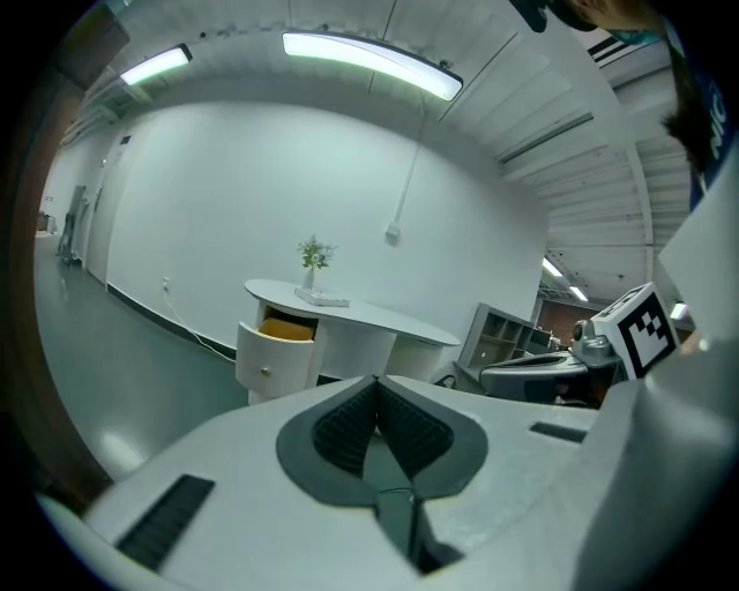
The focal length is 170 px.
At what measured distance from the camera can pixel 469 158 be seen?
5.313 ft

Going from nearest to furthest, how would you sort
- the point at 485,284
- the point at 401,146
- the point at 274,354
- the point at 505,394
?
the point at 505,394 → the point at 274,354 → the point at 401,146 → the point at 485,284

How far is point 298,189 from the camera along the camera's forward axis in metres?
1.26

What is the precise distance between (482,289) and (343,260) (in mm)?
1539

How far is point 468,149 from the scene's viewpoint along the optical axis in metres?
1.60

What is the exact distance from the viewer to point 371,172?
54.49 inches

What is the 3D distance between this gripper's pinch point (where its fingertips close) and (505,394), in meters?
0.14

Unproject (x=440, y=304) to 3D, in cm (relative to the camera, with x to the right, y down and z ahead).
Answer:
(66.6, 12.3, 165.3)

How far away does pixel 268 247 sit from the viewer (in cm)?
124.3

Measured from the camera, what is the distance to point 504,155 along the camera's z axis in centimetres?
159.4

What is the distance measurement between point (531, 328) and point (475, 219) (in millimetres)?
1766

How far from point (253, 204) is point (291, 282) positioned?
73.4 cm

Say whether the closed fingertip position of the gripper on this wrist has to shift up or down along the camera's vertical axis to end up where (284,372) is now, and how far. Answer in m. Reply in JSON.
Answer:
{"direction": "down", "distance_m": 0.251}

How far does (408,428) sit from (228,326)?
1.69 m

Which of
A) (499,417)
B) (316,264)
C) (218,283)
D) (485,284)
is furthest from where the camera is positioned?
(485,284)

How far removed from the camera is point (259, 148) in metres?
1.13

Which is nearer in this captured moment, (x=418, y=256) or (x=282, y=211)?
(x=282, y=211)

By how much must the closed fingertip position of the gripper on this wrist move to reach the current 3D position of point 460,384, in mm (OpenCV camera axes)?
(988, 1017, 1625)

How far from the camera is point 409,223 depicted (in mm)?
1504

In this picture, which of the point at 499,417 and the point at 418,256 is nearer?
the point at 499,417

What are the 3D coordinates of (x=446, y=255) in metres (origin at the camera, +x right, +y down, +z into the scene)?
(0.721, -0.356, 1.624)

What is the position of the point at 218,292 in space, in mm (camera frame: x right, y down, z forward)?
(-1279, 7, 1168)

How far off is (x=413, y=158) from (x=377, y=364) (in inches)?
79.72

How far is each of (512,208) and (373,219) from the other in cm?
197.5

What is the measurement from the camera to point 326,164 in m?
1.29

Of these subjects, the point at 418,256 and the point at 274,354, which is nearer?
the point at 274,354

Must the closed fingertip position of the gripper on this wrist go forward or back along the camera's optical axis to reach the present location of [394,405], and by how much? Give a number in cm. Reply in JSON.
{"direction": "back", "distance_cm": 2.1}
